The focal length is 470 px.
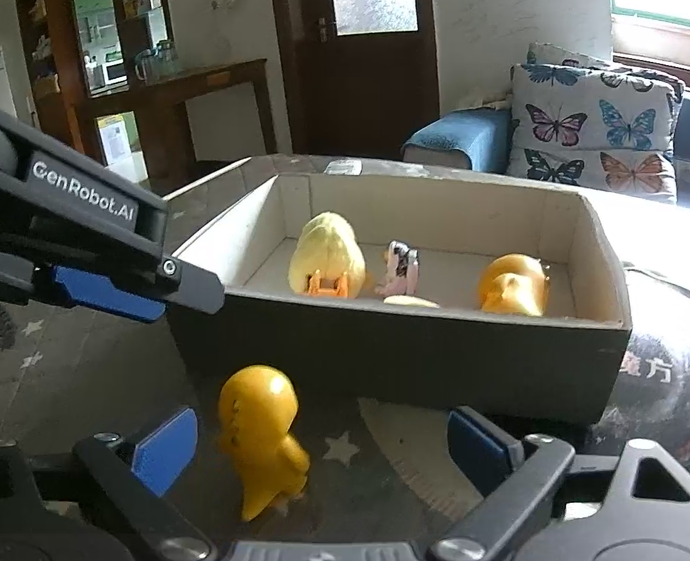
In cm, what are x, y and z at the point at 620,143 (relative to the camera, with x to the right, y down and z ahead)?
(90.9, -45.5, 131.3)

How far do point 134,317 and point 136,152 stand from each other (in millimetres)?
4437

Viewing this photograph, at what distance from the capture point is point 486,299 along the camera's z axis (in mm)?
276

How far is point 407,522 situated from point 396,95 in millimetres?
2307

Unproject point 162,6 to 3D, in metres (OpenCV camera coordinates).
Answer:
(-1.115, -1.740, 2.433)

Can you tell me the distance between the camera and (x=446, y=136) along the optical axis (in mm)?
1293

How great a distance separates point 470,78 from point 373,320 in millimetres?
1921

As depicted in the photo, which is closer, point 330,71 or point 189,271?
point 189,271

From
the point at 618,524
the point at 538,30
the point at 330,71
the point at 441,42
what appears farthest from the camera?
the point at 330,71

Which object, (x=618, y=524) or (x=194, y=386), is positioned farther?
(x=194, y=386)

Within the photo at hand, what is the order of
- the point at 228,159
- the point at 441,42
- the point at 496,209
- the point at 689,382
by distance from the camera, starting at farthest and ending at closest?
the point at 228,159
the point at 441,42
the point at 496,209
the point at 689,382

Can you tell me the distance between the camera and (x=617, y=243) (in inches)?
16.49

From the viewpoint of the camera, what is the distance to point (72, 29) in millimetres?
3277

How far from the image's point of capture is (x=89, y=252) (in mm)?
130

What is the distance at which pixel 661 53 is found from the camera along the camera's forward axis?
1.731 meters

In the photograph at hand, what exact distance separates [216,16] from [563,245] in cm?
261.7

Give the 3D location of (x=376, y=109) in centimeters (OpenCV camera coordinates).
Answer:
(17.1, -88.2, 232.6)

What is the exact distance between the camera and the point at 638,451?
0.250 ft

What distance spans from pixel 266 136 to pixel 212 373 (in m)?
2.438

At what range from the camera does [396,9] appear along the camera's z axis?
212.2 centimetres

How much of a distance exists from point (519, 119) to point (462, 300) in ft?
4.561

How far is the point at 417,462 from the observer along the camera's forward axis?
0.753ft

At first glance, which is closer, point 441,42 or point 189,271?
point 189,271
